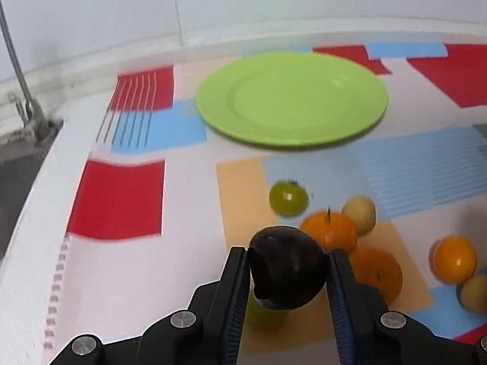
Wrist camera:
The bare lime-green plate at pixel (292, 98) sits 38.4 centimetres from the camera.
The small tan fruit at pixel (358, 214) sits 22.7 centimetres from the camera.
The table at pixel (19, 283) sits 19.8 centimetres from the camera.
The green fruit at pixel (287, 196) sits 24.3 centimetres from the camera.
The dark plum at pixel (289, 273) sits 10.5 centimetres from the camera.
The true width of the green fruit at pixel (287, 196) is 3.0 centimetres.
